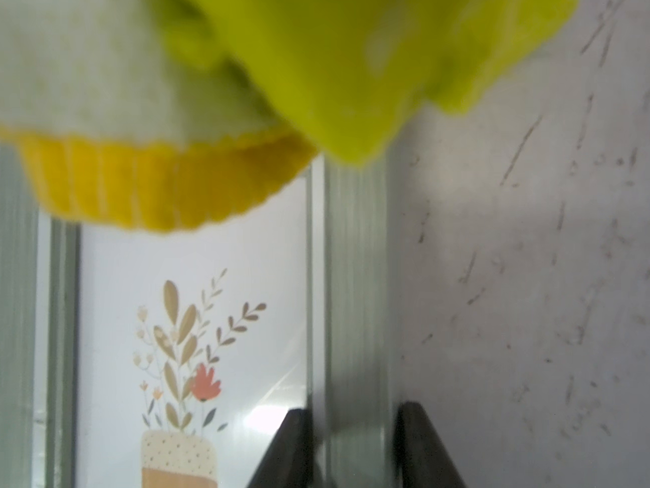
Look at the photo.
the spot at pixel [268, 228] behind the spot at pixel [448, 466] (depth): 0.038 meters
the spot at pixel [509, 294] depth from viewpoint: 0.089 meters
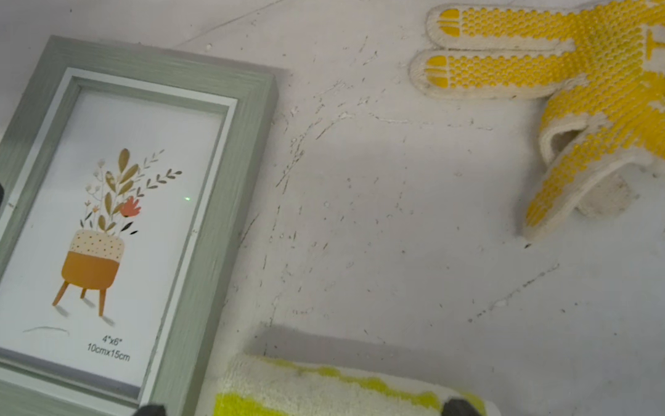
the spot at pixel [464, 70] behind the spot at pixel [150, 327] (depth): 0.036 meters
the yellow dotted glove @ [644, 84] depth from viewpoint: 0.241 meters
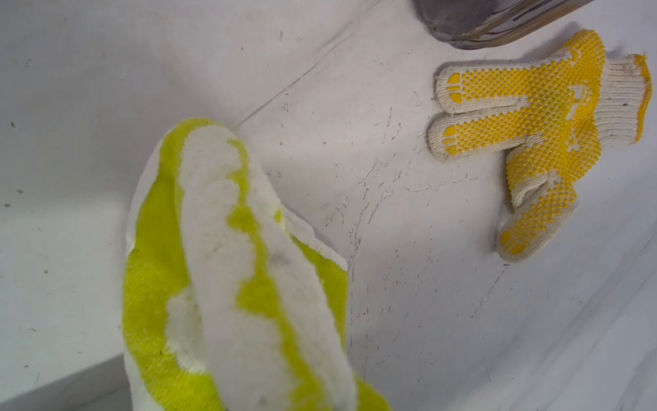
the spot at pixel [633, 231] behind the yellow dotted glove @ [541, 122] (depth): 0.098 meters
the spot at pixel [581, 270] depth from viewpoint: 0.308 meters
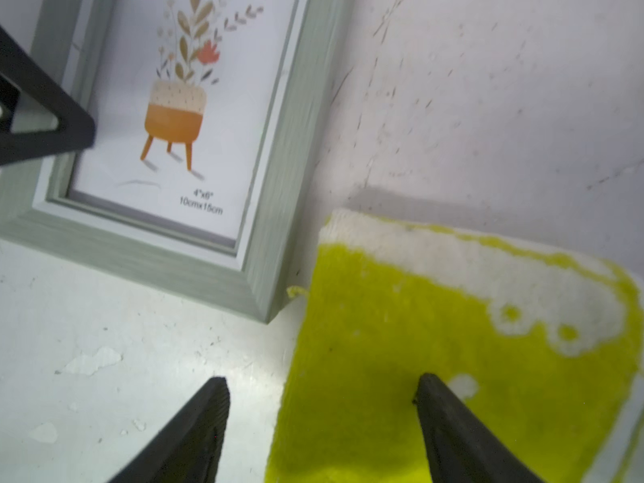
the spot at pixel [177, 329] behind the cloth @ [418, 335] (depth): 0.042 meters
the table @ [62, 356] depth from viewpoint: 0.148 meters
